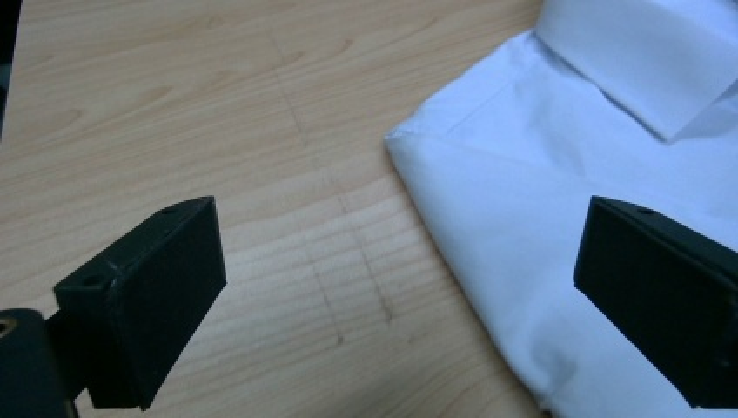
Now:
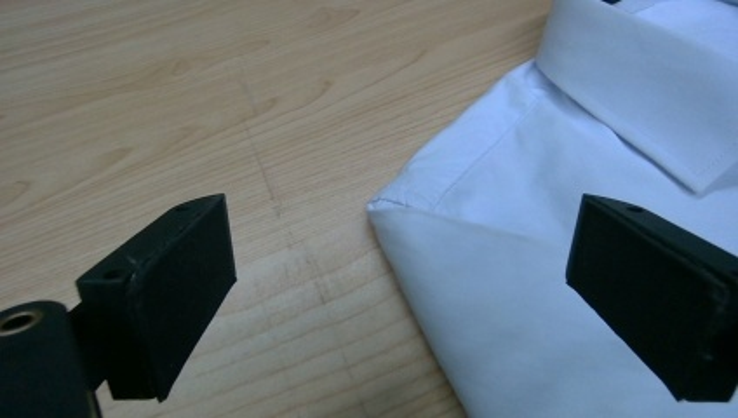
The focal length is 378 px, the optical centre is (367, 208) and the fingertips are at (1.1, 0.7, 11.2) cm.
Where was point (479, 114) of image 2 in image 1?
[483, 70]
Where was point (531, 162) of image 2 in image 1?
[528, 109]
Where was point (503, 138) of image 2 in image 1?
[504, 89]
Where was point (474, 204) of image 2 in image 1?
[478, 137]
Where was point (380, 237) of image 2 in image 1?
[395, 160]
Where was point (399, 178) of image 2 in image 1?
[413, 116]
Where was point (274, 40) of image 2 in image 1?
[300, 4]
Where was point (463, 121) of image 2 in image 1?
[469, 75]
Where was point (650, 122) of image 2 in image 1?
[630, 80]
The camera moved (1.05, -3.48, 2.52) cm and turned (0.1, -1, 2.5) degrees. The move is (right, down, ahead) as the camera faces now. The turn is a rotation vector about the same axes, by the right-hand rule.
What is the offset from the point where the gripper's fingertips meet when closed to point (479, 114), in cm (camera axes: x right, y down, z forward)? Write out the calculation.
Match in image 1: (483, 70)
Lens distortion: small
Without the rotation = (483, 70) rotated by (-0.1, 1, -2.5) degrees = (484, 65)
Disparity in y = 65 - 114 = -49 px
Pixels from centre = 65 - 208 = -143 px
Depth = (focal length * move down - pixels from centre * move ahead) / disparity = (378 * (-3.48) - (-143) * 2.52) / (-49) = (-1315.44 - (-360.36)) / (-49) = -955.08 / (-49) = 19.5 cm
Right of the camera = (x - centre x) * depth / focal length = (479 - 367) * 19.5 / 378 = 5.8 cm
Down from the camera = (y - centre y) * depth / focal length = (114 - 208) * 19.5 / 378 = -4.8 cm
From the fingertips = (right, down, depth) - fingertips = (5.8, -4.8, 19.5) - (1.1, 0.7, 11.2) = (4.7, -5.5, 8.3) cm
Between the fingers? no
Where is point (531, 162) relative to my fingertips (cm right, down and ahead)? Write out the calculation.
Match in image 1: (528, 109)
Lens distortion: small
Without the rotation = (528, 109) rotated by (-0.1, 1, -2.5) degrees = (531, 102)
Disparity in y = 102 - 162 = -60 px
Pixels from centre = 102 - 208 = -106 px
Depth = (focal length * move down - pixels from centre * move ahead) / disparity = (378 * (-3.48) - (-106) * 2.52) / (-60) = (-1315.44 - (-267.12)) / (-60) = -1048.32 / (-60) = 17.5 cm
Right of the camera = (x - centre x) * depth / focal length = (531 - 367) * 17.5 / 378 = 7.6 cm
Down from the camera = (y - centre y) * depth / focal length = (162 - 208) * 17.5 / 378 = -2.1 cm
From the fingertips = (right, down, depth) - fingertips = (7.6, -2.1, 17.5) - (1.1, 0.7, 11.2) = (6.5, -2.8, 6.3) cm
Between the fingers? no
